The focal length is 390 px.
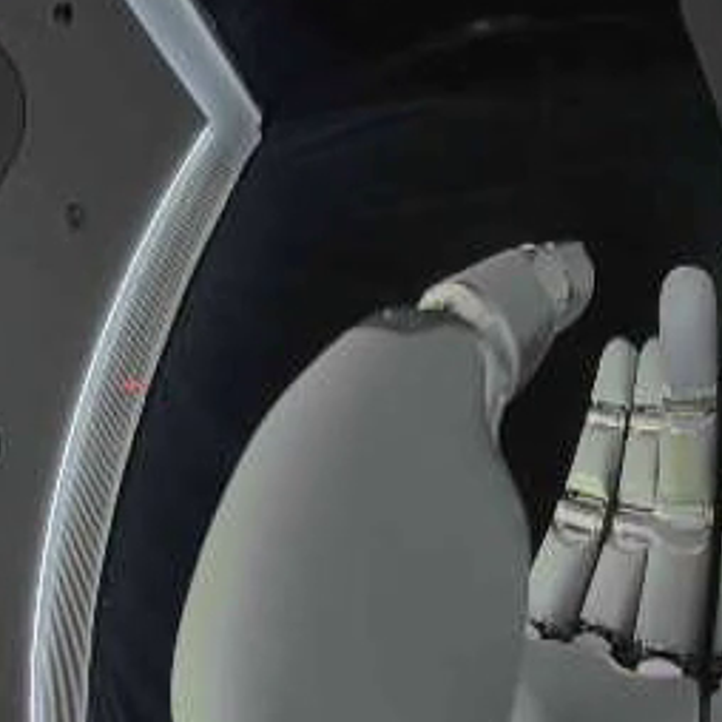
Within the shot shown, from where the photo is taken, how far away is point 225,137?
1672 mm

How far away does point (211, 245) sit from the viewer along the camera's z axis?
1532mm

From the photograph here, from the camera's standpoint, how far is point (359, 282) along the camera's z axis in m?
0.889

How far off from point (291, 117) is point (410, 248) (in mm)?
1089

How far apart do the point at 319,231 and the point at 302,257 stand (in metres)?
0.072

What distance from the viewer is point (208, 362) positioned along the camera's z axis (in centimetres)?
119.1

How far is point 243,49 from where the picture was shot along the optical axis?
1.645 m

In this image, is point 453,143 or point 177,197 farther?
point 177,197

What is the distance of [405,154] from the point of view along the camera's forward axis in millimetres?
987

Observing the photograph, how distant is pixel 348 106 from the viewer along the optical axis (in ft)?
4.336

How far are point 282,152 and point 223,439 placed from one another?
935 mm

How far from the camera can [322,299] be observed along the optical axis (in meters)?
0.951

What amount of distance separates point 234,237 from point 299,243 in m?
0.431

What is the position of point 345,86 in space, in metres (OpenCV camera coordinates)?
(-0.110, -0.846, 1.411)

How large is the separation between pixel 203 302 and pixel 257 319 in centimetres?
39.3

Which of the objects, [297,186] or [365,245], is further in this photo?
[297,186]

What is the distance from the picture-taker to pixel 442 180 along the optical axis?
0.854 meters

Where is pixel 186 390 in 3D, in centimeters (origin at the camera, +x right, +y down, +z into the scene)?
(-57.0, 6.4, 122.8)

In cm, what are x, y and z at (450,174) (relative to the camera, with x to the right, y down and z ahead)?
(18.8, -34.7, 84.4)

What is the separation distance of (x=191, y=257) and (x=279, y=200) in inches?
18.58

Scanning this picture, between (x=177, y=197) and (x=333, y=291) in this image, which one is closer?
(x=333, y=291)
